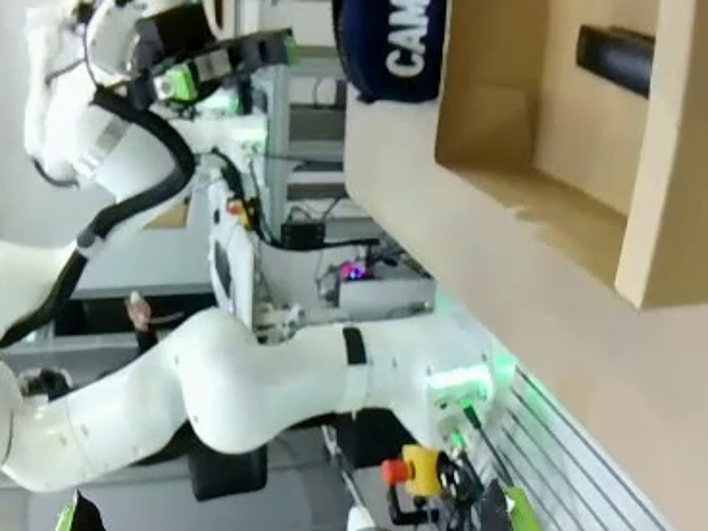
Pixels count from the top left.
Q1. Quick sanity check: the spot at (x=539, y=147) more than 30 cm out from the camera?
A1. Yes

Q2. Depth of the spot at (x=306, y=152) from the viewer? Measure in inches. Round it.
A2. 91 in

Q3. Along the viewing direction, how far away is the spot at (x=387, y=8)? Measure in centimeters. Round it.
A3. 64 cm

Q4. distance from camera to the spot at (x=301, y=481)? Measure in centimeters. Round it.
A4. 428 cm

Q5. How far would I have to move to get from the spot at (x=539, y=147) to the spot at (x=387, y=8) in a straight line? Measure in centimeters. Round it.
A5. 22 cm

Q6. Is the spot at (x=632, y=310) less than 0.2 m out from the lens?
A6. No

